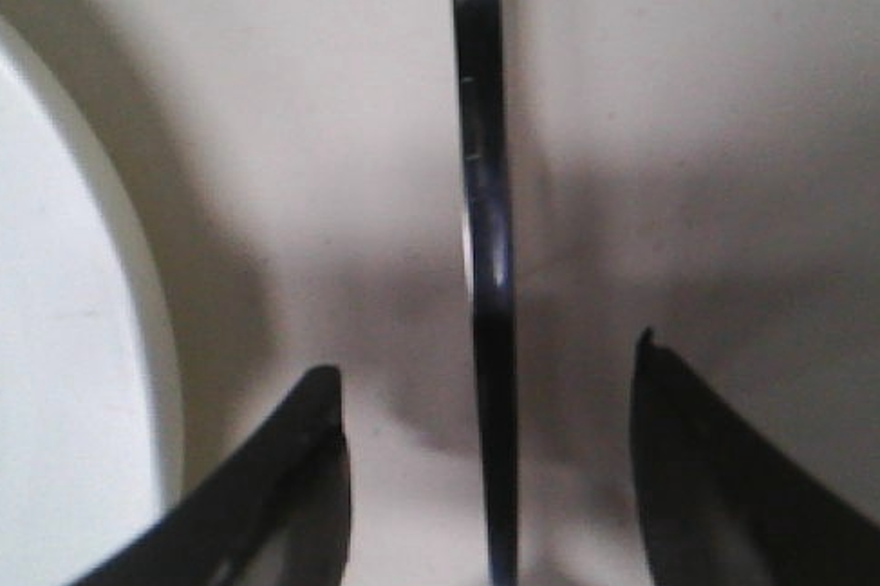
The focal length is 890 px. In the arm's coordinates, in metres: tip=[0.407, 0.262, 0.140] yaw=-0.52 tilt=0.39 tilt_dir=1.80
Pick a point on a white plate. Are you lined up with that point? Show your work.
White plate: at (42, 427)
Going straight down, the gripper lands at: (527, 383)
Error right in the picture: about -0.083 m
Error up in the picture: about -0.010 m
Picture right, in the arm's axes = (cos(yaw), sin(yaw)) = (cos(-0.52), sin(-0.52)) = (0.868, -0.497)
Picture up, in the arm's axes = (-sin(yaw), cos(yaw)) = (0.497, 0.868)
Move = error right * picture right + error up * picture up = -0.083 * (0.868, -0.497) + (-0.010) * (0.497, 0.868) = (-0.077, 0.033) m
Target = tip + move = (0.407, 0.262) + (-0.077, 0.033) = (0.330, 0.295) m
Distance to move = sqrt((-0.077)^2 + 0.033^2) = 0.084 m
Lined up (within 0.02 m)? 0.084 >= 0.02, so no
